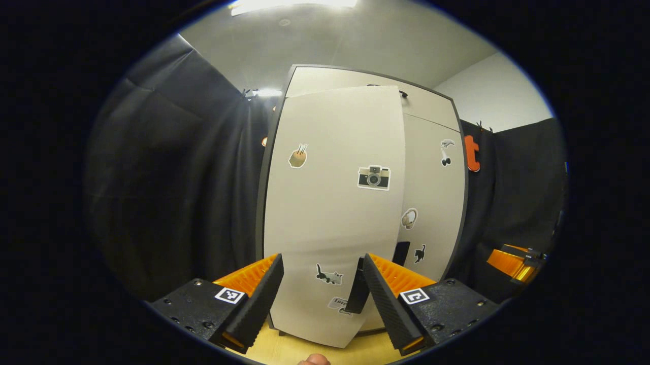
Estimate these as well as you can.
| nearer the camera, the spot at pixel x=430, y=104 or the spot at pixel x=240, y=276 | the spot at pixel x=240, y=276 |
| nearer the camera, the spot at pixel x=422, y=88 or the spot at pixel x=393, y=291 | the spot at pixel x=393, y=291 |
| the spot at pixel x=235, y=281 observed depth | 8.0 cm |
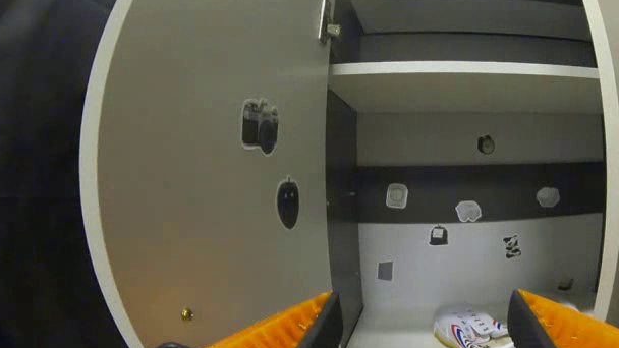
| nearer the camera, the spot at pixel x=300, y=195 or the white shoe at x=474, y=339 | the spot at pixel x=300, y=195 |
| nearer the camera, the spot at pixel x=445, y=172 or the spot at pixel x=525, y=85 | the spot at pixel x=525, y=85 |
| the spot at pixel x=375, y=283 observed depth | 59.3 cm |
